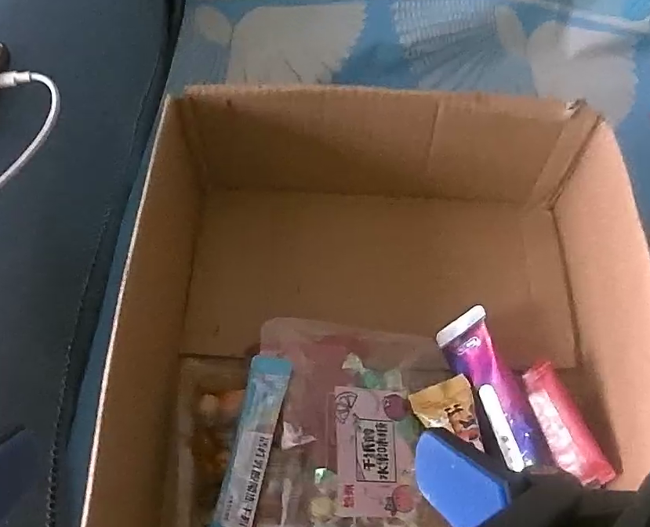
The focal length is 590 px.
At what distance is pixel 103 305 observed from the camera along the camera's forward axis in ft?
1.290

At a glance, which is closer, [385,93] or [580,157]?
[385,93]

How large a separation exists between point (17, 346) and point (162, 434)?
3.93 inches

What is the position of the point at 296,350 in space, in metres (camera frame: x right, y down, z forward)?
(-0.016, 0.050, 0.333)

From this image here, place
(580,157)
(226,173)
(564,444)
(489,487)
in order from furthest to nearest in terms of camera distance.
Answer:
(226,173), (580,157), (564,444), (489,487)

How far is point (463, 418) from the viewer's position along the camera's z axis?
324 millimetres

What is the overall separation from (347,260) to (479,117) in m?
0.132

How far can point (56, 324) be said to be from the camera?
0.333 meters

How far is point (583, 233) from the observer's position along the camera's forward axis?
0.376 metres

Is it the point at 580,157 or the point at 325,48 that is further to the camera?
the point at 325,48

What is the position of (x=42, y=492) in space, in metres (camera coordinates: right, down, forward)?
(-0.167, 0.139, 0.304)

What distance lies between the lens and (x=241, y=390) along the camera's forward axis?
332mm

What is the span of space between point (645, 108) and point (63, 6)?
0.539 metres

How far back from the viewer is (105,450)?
0.244 m

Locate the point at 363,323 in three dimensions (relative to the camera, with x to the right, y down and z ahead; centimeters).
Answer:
(2.5, 3.9, 38.1)

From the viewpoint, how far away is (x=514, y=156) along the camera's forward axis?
1.254 ft

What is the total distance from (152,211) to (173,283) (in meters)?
0.058

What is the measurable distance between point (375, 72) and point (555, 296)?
260mm

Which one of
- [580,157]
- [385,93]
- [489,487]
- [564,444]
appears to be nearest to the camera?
[489,487]

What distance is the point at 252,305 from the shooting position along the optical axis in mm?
384

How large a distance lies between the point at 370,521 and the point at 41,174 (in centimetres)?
28.5

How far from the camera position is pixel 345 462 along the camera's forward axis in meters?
0.302

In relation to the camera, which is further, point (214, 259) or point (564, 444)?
point (214, 259)
